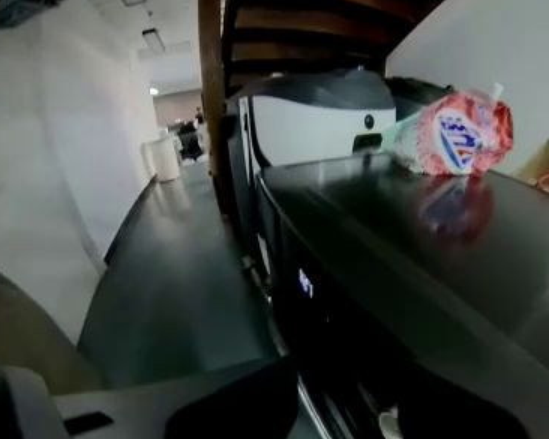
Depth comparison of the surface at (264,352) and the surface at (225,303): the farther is the surface at (225,303).
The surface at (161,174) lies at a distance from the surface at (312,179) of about 4635mm.
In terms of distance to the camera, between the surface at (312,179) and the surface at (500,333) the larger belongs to the surface at (312,179).
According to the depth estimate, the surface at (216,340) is 1123mm from the camera.
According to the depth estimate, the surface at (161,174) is 4389mm from the camera.
